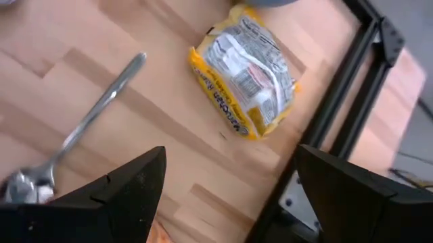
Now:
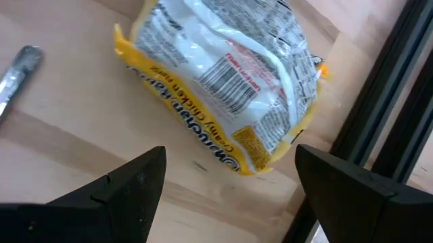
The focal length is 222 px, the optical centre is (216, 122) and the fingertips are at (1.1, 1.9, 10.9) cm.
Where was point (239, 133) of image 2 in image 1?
[250, 110]
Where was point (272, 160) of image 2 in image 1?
[267, 131]
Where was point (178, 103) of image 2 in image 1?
[217, 92]
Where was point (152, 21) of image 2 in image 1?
[213, 47]
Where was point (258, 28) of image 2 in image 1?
[263, 57]
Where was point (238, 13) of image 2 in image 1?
[254, 48]
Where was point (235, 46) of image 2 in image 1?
[252, 64]
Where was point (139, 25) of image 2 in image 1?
[203, 49]
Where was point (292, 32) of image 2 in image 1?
[280, 61]
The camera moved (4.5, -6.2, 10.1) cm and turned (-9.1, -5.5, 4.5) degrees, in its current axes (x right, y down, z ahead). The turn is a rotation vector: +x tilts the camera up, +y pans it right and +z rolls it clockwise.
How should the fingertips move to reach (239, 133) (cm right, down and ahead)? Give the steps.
Match in image 1: (250, 110)
Lens distortion: small
Without the rotation = (250, 110) rotated by (9.1, 5.5, -4.5) degrees = (271, 70)
Parallax in y = 70 − 133 = -63 px
Pixels from centre = 70 − 122 = -52 px
Depth = (focal length × move down − pixels from centre × move ahead) / parallax = (222 × (-6.2) − (-52) × 10.1) / (-63) = (-1376.4 − (-525.2)) / (-63) = -851.2 / (-63) = 13.5 cm
Right of the camera = (x − centre x) × depth / focal length = (239 − 216) × 13.5 / 222 = 1.4 cm
Down from the camera = (y − centre y) × depth / focal length = (133 − 122) × 13.5 / 222 = 0.7 cm
From the fingertips = (right, down, depth) − fingertips = (1.4, 0.7, 13.5) − (1.1, 1.9, 10.9) = (0.3, -1.2, 2.6) cm
Between the fingers? no
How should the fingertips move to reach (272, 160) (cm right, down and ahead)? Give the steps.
Match in image 1: (267, 131)
Lens distortion: small
Without the rotation = (267, 131) rotated by (9.1, 5.5, -4.5) degrees = (290, 90)
Parallax in y = 90 − 160 = -70 px
Pixels from centre = 90 − 122 = -32 px
Depth = (focal length × move down − pixels from centre × move ahead) / parallax = (222 × (-6.2) − (-32) × 10.1) / (-70) = (-1376.4 − (-323.2)) / (-70) = -1053.2 / (-70) = 15.0 cm
Right of the camera = (x − centre x) × depth / focal length = (272 − 216) × 15.0 / 222 = 3.8 cm
Down from the camera = (y − centre y) × depth / focal length = (160 − 122) × 15.0 / 222 = 2.6 cm
From the fingertips = (right, down, depth) − fingertips = (3.8, 2.6, 15.0) − (1.1, 1.9, 10.9) = (2.7, 0.7, 4.1) cm
Between the fingers? no
